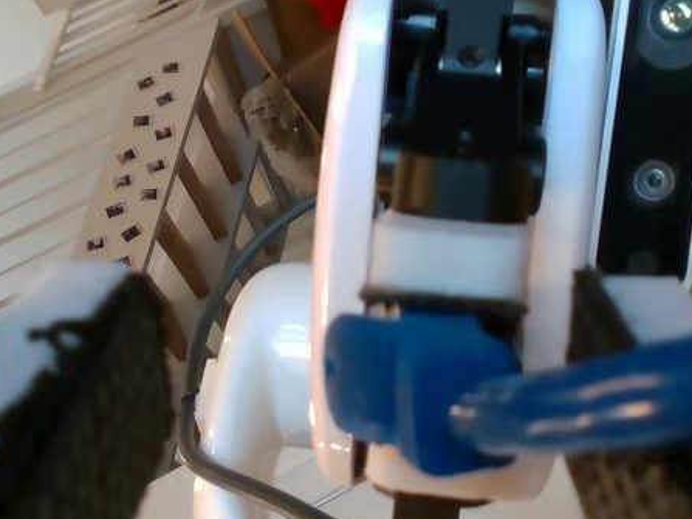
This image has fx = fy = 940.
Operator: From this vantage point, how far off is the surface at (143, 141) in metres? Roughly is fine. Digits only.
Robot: 3.7
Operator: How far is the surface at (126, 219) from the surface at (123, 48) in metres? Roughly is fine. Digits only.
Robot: 0.6
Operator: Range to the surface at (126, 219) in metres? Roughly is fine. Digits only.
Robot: 3.8
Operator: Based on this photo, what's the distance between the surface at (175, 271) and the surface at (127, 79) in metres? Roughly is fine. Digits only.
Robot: 1.0
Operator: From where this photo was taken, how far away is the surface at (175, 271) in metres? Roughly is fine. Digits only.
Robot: 4.3
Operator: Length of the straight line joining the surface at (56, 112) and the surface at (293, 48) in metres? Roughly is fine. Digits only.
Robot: 1.0
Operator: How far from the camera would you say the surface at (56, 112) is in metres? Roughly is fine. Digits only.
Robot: 3.6
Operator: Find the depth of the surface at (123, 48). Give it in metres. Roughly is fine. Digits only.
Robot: 3.6
